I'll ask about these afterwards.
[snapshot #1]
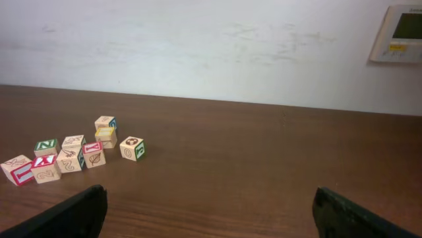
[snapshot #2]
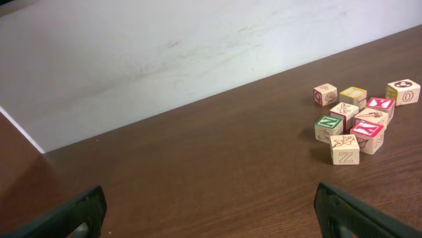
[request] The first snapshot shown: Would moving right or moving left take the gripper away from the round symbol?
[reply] Right.
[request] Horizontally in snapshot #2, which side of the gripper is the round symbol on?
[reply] Right.
